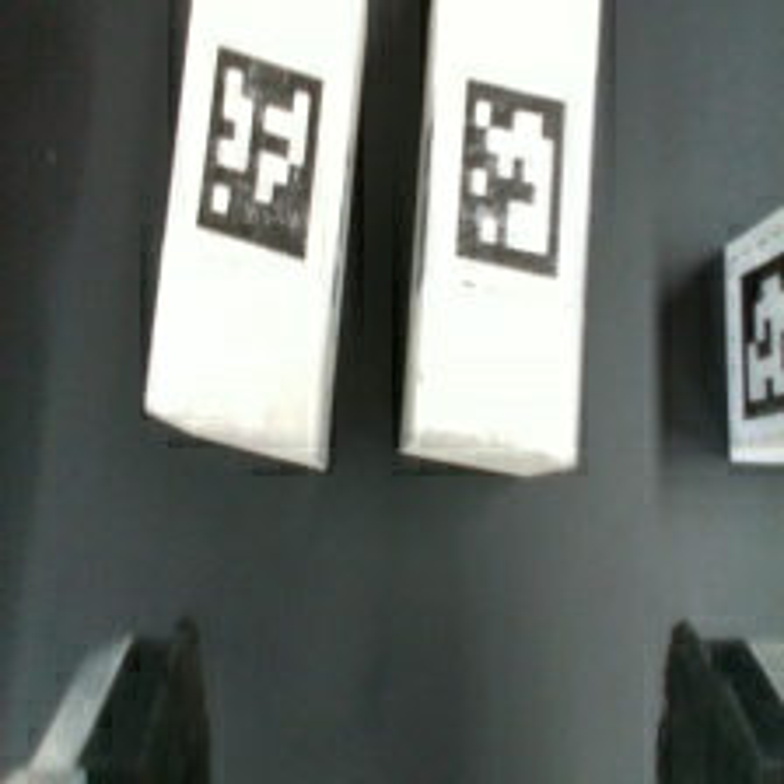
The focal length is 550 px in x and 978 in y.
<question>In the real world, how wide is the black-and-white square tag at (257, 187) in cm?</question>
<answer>1.9cm.</answer>
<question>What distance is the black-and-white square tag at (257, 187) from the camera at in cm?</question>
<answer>10.0cm.</answer>
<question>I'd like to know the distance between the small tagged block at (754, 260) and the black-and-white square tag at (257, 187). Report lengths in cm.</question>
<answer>11.1cm.</answer>
